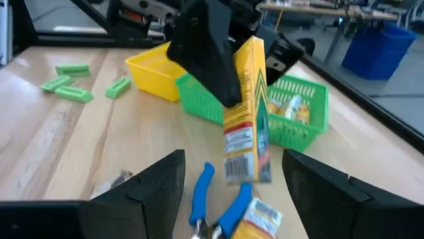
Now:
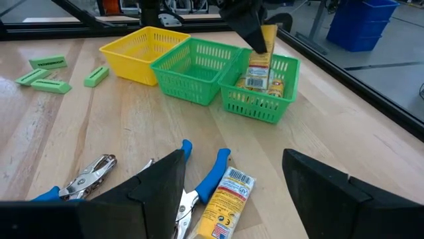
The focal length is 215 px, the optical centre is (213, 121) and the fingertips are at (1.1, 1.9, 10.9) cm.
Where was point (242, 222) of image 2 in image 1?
out of view
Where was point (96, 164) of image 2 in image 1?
[113, 181]
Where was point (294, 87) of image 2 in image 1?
[325, 117]
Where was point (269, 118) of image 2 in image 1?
[295, 146]
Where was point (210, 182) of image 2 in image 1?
[234, 213]
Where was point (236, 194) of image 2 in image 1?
[263, 231]
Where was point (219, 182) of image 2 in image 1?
[244, 214]
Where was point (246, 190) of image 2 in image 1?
[273, 227]
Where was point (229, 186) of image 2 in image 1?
[255, 220]
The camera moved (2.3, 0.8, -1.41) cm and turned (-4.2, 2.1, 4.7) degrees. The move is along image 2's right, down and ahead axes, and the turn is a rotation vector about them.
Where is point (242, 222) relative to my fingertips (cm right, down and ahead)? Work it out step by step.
Same point in image 1: out of view, so can't triangulate
Depth by eye ≈ 22.1 cm
Right of the camera = (x - centre x) × depth / focal length = (242 - 213) × 22.1 / 215 = 3.0 cm
Down from the camera = (y - centre y) × depth / focal length = (222 - 121) × 22.1 / 215 = 10.4 cm
Offset = (right, down, depth) - fingertips = (3.0, 10.4, 22.1) - (1.1, 1.9, 10.9) = (1.9, 8.5, 11.2) cm
Would closing now pinch that exact spot? no
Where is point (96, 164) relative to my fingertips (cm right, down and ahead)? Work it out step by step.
Same point in image 1: (113, 181)
Lens distortion: small
With the camera's turn undone = (113, 181) rotated by (4.2, -2.1, -4.7) degrees = (110, 173)
Parallax in x = 110 - 96 = 14 px
Pixels from centre = 110 - 213 = -103 px
Depth = (focal length × move right - pixels from centre × move ahead) / parallax = (215 × 2.3 - (-103) × (-1.41)) / 14 = (494.5 - 145.23) / 14 = 349.27 / 14 = 24.9 cm
Right of the camera = (x - centre x) × depth / focal length = (96 - 213) × 24.9 / 215 = -13.6 cm
Down from the camera = (y - centre y) × depth / focal length = (164 - 121) × 24.9 / 215 = 5.0 cm
Offset = (right, down, depth) - fingertips = (-13.6, 5.0, 24.9) - (1.1, 1.9, 10.9) = (-14.7, 3.1, 14.0) cm
Would closing now pinch that exact spot? no
